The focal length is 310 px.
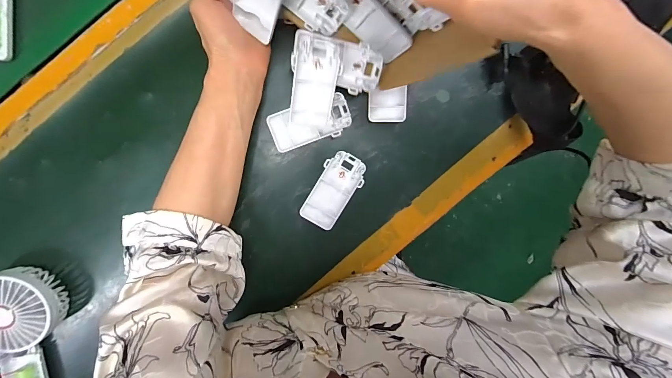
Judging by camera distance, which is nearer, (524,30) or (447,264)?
(524,30)

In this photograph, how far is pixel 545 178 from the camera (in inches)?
43.71

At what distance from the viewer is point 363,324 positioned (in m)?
0.297

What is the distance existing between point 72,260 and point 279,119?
0.998ft

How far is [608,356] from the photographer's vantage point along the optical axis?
192 millimetres

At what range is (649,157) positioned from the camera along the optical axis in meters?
0.213

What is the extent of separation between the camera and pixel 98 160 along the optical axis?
0.358 metres

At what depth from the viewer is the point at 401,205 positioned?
406 mm

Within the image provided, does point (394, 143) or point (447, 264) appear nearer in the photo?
point (394, 143)

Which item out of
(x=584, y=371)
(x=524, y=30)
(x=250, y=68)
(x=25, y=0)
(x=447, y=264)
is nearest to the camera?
(x=524, y=30)

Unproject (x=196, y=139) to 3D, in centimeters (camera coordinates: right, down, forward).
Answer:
(-13.3, -4.8, 29.7)

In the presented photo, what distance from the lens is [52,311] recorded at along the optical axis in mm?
347

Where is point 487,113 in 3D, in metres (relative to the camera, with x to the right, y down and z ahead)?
(0.195, -0.098, 0.400)

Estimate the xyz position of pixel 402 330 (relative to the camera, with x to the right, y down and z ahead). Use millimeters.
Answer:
(58, 124, 272)

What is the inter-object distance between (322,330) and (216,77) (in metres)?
0.261

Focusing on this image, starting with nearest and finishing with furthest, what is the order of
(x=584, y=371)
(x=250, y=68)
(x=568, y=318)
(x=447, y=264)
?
1. (x=584, y=371)
2. (x=568, y=318)
3. (x=250, y=68)
4. (x=447, y=264)

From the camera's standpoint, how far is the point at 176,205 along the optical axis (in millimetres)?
290

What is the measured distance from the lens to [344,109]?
37.3 cm

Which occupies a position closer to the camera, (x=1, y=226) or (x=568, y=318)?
(x=568, y=318)

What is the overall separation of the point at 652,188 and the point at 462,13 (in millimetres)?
198

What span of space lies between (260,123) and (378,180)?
0.163 metres

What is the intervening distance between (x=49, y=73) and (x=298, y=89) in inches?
10.73

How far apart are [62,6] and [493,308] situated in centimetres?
55.2
